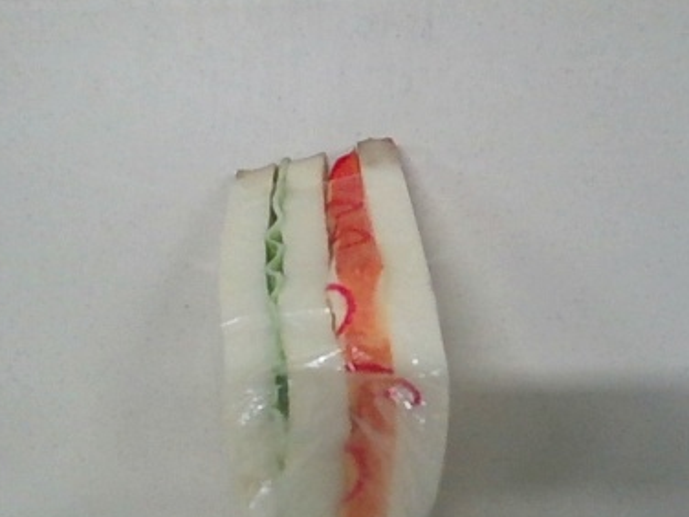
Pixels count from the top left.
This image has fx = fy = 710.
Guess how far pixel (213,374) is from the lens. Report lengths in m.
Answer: 0.214 m
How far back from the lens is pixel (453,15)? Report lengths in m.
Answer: 0.208 m
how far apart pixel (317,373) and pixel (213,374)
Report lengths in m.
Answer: 0.087 m
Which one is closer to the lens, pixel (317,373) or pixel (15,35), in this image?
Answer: pixel (317,373)
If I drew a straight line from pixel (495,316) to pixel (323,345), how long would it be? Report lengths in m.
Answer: 0.083 m
